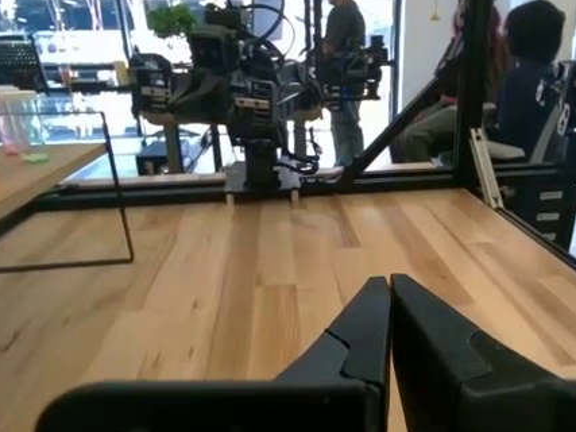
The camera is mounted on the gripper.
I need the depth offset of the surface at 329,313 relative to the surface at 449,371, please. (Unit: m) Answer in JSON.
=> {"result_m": 0.370}
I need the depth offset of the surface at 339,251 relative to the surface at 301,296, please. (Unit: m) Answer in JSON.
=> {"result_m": 0.096}
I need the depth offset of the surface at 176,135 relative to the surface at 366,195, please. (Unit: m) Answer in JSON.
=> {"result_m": 1.312}
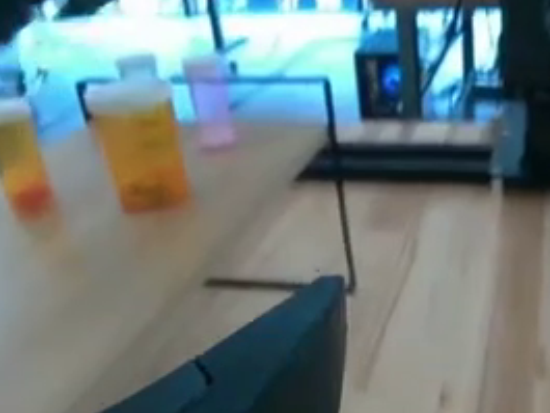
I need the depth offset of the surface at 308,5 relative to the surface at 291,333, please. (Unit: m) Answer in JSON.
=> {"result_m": 4.028}
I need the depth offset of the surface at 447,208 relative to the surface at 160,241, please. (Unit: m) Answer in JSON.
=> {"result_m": 0.300}
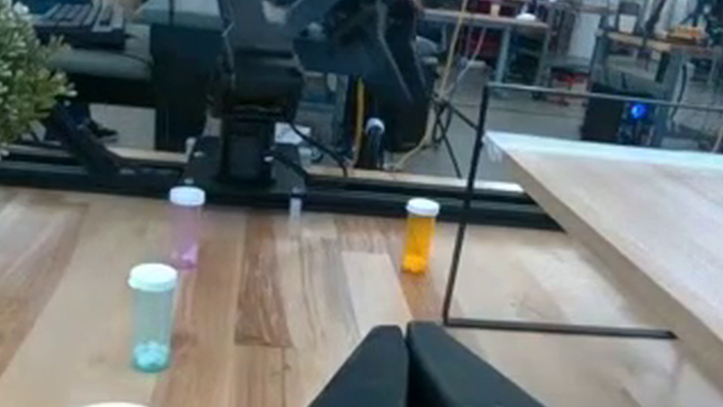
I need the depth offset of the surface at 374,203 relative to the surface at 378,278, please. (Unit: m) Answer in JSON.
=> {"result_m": 0.156}
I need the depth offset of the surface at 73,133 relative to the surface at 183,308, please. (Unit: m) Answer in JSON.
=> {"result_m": 0.184}
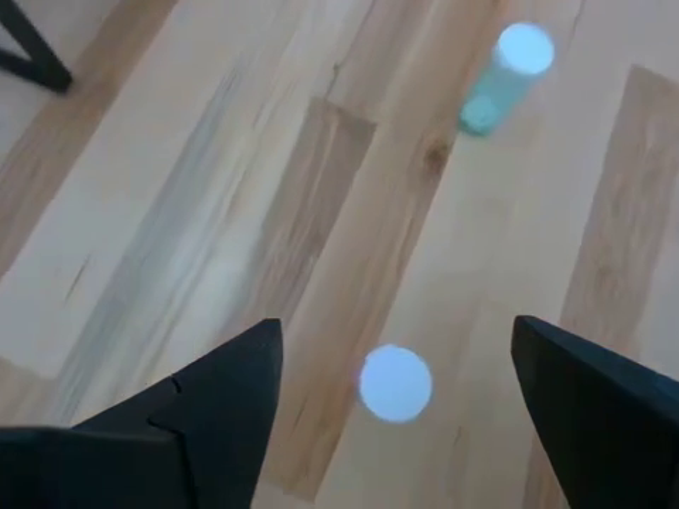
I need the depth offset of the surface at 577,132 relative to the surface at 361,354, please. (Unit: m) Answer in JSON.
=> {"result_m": 0.041}
